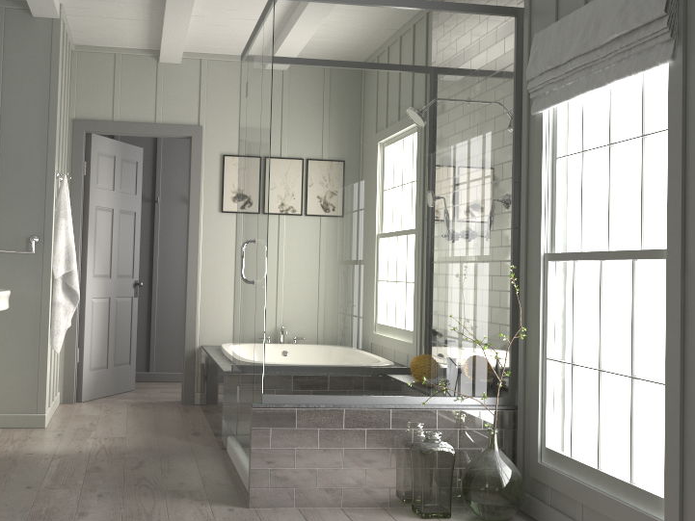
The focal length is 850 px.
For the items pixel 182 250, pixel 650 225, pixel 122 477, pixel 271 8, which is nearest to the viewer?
pixel 650 225

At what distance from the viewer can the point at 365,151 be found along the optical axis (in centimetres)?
399

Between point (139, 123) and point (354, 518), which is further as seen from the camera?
point (139, 123)

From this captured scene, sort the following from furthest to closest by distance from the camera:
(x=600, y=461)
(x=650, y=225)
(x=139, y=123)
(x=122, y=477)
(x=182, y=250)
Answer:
(x=182, y=250) > (x=139, y=123) > (x=122, y=477) > (x=600, y=461) > (x=650, y=225)

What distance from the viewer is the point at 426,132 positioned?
4.06 metres

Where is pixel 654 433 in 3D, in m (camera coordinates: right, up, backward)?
(1.05, -0.60, -3.11)

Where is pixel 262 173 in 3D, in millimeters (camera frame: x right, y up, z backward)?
(-408, 417, -4067)

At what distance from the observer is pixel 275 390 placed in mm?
3873

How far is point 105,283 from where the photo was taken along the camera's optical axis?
6724 mm

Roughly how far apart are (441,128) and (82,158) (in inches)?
134

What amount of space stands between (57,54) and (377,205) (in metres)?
2.71

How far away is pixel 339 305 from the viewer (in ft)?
13.0

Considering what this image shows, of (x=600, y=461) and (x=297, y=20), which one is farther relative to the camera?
(x=297, y=20)

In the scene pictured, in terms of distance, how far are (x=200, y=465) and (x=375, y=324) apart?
1.36m

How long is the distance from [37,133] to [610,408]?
3.87 metres

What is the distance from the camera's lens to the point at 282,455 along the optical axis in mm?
3834

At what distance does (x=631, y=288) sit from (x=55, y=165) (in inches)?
146

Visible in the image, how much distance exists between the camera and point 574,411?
363 cm

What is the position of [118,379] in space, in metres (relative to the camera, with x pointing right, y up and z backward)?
(-1.90, -0.99, -6.95)

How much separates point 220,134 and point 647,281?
4221 mm

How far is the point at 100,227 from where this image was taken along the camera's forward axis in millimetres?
6636

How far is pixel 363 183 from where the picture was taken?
157 inches

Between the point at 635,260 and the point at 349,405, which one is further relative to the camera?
the point at 349,405
